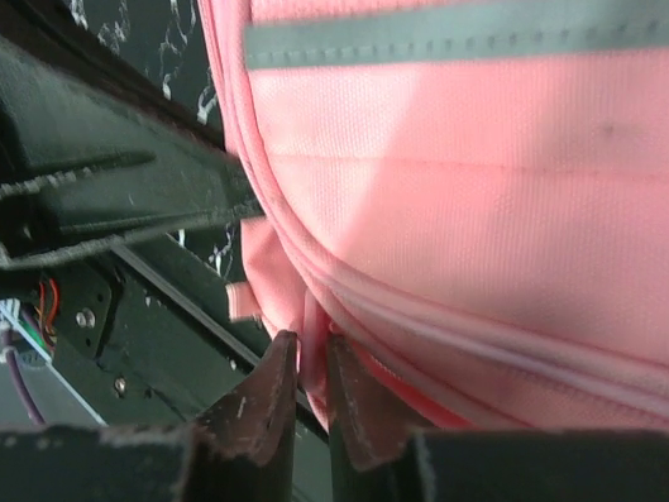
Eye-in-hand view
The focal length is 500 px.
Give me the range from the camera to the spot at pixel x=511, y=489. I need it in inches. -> I'd say 1.3 in.
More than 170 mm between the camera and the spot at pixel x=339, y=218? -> no
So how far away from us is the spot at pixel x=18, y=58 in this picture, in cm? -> Close to 12.4 cm.
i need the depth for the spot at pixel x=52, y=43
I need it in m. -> Depth: 0.135 m.
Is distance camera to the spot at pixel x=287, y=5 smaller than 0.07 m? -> no
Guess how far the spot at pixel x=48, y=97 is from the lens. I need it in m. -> About 0.135 m from the camera.
